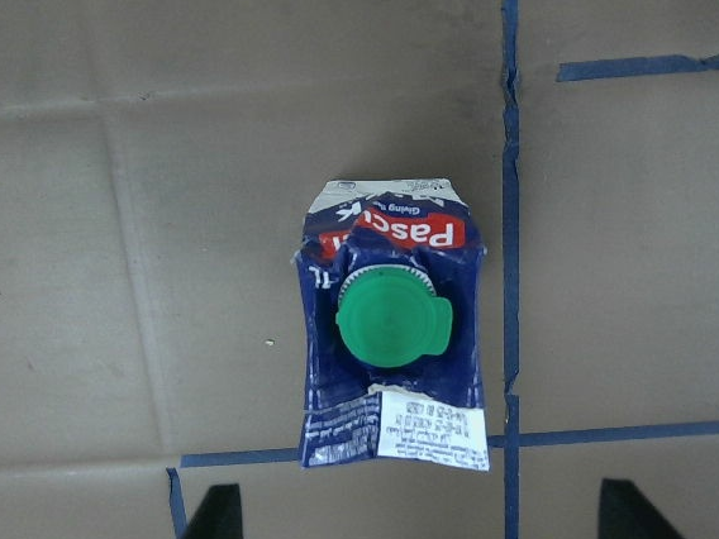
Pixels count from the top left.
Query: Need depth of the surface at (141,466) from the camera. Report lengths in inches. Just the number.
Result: 16
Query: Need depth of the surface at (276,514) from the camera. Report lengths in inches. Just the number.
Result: 17
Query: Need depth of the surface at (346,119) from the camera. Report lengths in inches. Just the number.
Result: 14
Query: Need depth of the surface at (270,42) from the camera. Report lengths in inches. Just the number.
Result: 14
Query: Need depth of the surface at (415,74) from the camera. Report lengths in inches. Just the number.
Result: 14
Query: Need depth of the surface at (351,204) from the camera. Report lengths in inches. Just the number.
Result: 9
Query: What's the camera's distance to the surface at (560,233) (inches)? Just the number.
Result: 14
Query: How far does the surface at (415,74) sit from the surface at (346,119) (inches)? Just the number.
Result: 2
